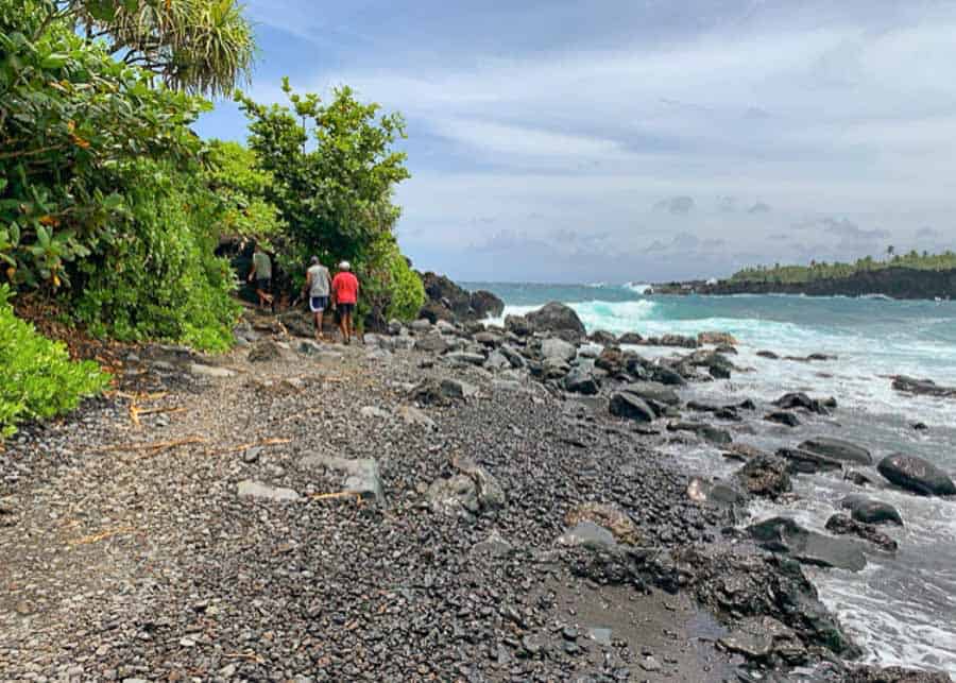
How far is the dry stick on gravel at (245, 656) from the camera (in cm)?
320.7
